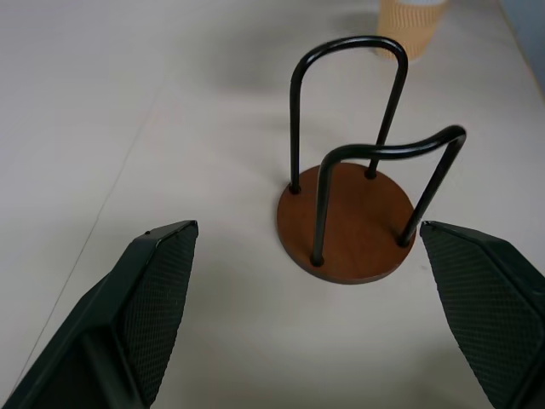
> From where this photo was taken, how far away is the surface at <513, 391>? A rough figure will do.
About 7 cm.
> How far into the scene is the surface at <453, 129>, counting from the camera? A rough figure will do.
It's 14 cm away.
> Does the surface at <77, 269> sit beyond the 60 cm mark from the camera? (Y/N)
N
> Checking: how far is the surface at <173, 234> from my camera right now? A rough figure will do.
I'd estimate 9 cm.
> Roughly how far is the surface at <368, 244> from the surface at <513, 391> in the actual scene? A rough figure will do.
They're about 17 cm apart.
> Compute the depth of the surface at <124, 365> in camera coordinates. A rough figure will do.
The depth is 6 cm.
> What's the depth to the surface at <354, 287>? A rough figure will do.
It's roughly 24 cm from the lens.
